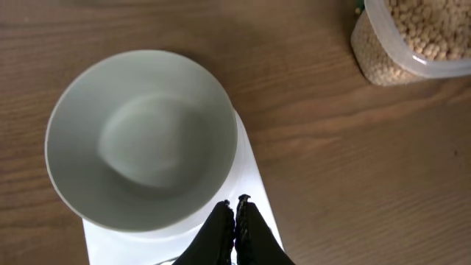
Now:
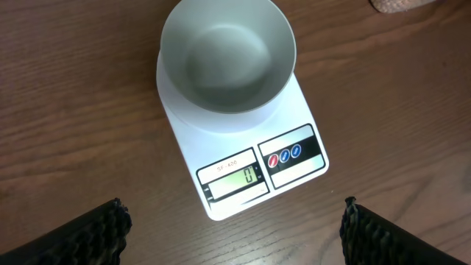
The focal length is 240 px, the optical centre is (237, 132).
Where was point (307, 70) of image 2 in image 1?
[277, 150]
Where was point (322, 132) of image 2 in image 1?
[287, 234]
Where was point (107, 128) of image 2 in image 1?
[6, 207]
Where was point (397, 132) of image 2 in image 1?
[393, 242]
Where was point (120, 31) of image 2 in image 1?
[54, 87]
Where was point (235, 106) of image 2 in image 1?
[158, 205]
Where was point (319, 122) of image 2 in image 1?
[284, 220]
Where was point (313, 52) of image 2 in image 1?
[286, 127]
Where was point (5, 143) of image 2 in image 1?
out of view
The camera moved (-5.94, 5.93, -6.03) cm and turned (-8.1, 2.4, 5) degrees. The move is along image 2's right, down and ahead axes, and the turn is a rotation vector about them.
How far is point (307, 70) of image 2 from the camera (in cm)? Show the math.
Same point in image 1: (277, 150)
Lens distortion: small
Without the rotation = (277, 150) rotated by (8.1, -2.4, -5) degrees = (267, 113)
Parallax in y = 113 − 70 = 43 px
Pixels from centre = 113 − 132 = -19 px
Depth = (focal length × move down − pixels from centre × move ahead) / parallax = (240 × 5.93 − (-19) × (-6.03)) / 43 = (1423.2 − 114.57) / 43 = 1308.63 / 43 = 30.4 cm
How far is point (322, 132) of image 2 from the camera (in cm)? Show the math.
Same point in image 1: (287, 234)
Lens distortion: small
Without the rotation = (287, 234) rotated by (8.1, -2.4, -5) degrees = (281, 191)
Parallax in y = 191 − 132 = 59 px
Pixels from centre = 191 − 132 = 59 px
Depth = (focal length × move down − pixels from centre × move ahead) / parallax = (240 × 5.93 − 59 × (-6.03)) / 59 = (1423.2 − (-355.77)) / 59 = 1778.97 / 59 = 30.2 cm
